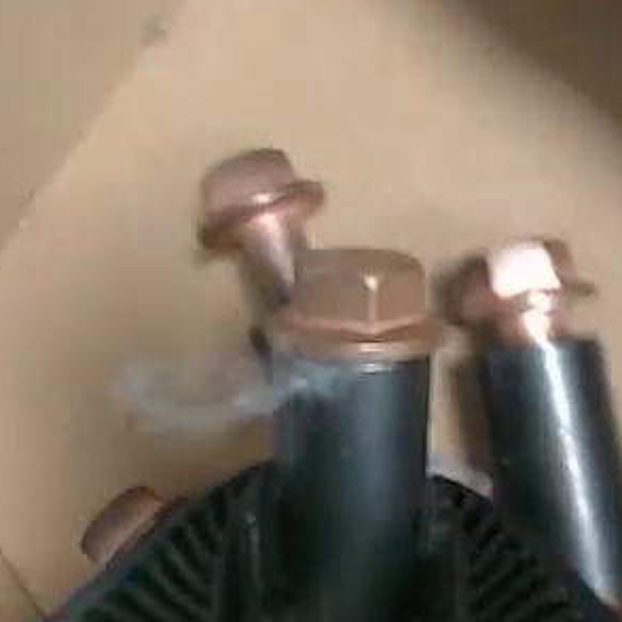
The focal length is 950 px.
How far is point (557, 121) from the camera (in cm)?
14.3
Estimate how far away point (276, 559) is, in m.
0.12
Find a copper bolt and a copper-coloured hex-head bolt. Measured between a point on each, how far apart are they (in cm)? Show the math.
Copper bolt: pixel (362, 305), depth ≈ 11.0 cm
Copper-coloured hex-head bolt: pixel (517, 290), depth ≈ 12.9 cm
Difference in the image plane ≈ 2.0 cm
Depth difference = 12.9 - 11.0 = 1.9 cm
Straight-line distance = sqrt(difference in the image plane^2 + depth difference^2) = sqrt(2.0^2 + 1.9^2) = 2.8 cm
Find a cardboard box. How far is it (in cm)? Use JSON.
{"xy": [504, 22], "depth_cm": 14.7}
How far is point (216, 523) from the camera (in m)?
0.11
